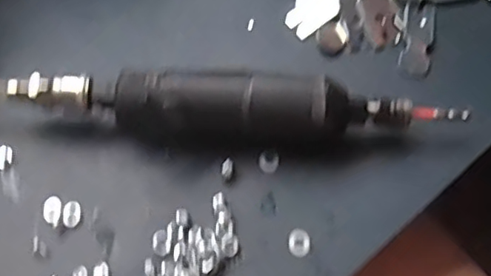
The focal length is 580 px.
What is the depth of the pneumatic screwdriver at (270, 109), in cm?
35.4
